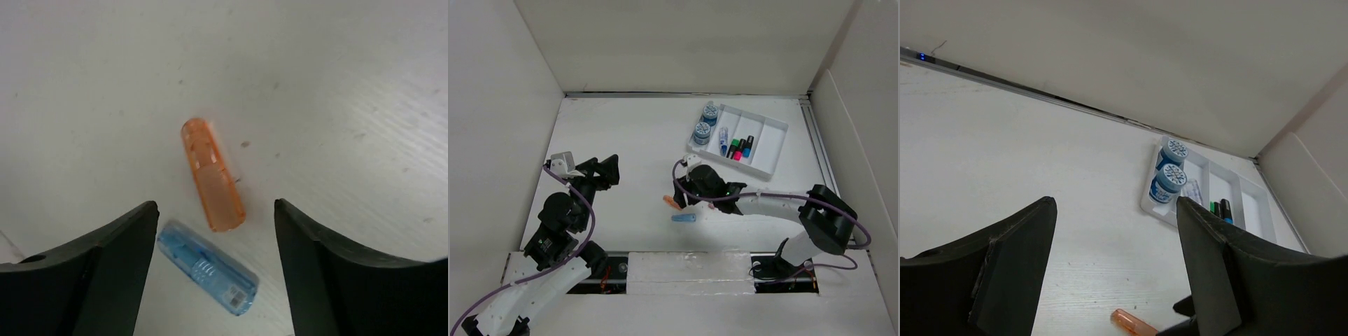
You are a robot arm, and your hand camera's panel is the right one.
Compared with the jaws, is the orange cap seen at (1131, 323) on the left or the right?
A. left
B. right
B.
